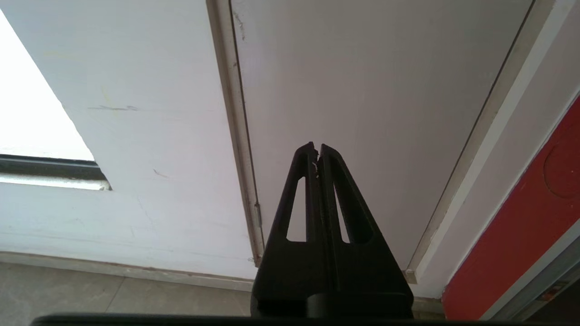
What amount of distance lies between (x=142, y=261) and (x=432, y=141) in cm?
111.5

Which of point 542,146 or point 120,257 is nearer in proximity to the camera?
point 542,146

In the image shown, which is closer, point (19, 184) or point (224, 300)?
point (19, 184)

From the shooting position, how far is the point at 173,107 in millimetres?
658

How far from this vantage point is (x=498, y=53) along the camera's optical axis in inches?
21.01

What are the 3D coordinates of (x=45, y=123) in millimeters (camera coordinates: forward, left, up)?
(835, 699, 120)

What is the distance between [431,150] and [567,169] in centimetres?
23.6

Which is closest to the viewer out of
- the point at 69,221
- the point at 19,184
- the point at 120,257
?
the point at 19,184

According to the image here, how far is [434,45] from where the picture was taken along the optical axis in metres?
0.54

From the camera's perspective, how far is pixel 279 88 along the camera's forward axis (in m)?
0.63

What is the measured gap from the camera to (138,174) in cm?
81.7

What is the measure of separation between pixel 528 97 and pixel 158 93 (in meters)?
0.73

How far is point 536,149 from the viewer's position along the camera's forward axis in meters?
0.60

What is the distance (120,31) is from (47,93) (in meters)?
0.38

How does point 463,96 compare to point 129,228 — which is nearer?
point 463,96

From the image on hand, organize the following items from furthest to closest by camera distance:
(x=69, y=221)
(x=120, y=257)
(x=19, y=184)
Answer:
(x=120, y=257)
(x=69, y=221)
(x=19, y=184)

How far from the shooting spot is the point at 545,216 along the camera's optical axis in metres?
0.57

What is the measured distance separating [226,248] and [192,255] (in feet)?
0.49

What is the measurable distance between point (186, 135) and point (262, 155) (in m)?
0.19

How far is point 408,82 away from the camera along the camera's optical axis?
1.933ft

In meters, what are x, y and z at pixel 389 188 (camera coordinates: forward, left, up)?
(0.778, -0.261, -0.060)

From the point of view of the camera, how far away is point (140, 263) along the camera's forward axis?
1163 millimetres

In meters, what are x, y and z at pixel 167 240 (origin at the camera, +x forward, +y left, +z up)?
(1.023, 0.425, -0.261)
